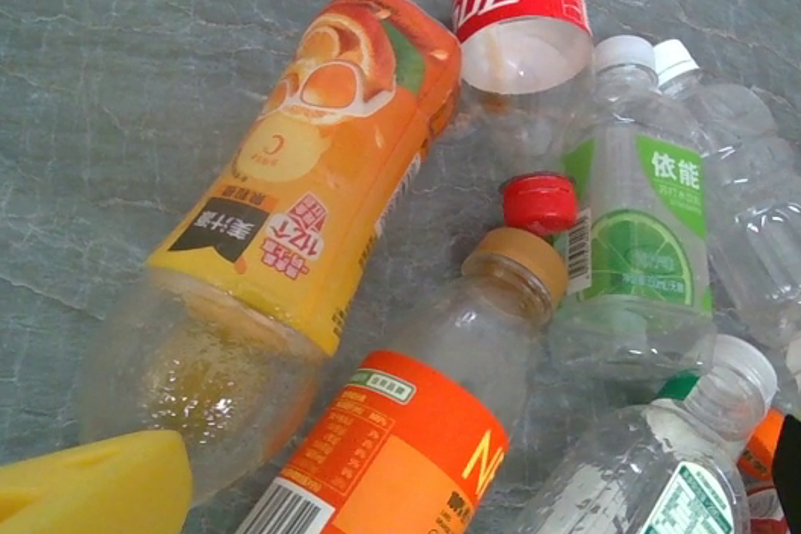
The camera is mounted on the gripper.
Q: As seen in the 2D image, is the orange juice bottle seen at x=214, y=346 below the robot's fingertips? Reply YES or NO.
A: NO
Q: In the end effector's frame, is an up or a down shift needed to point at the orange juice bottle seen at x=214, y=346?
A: Down
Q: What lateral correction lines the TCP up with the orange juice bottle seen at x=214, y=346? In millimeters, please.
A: Left: 70 mm
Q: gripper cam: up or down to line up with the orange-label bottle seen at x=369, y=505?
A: Down
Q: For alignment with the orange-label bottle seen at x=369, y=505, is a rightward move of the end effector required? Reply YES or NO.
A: NO
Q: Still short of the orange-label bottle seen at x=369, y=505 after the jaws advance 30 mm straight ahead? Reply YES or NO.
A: YES
